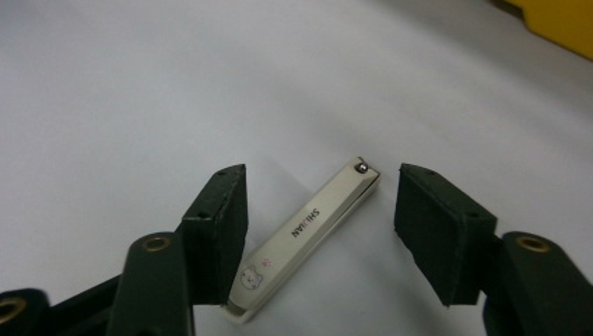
Roughly how long would you say the nail clipper is?
2.6 in
Can the hand, opened 1 in, get around the nail clipper?
yes
